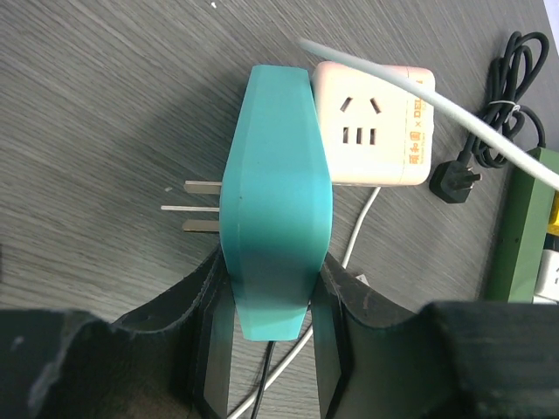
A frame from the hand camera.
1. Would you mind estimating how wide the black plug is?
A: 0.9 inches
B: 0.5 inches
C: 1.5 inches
C
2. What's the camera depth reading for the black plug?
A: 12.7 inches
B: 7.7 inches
A
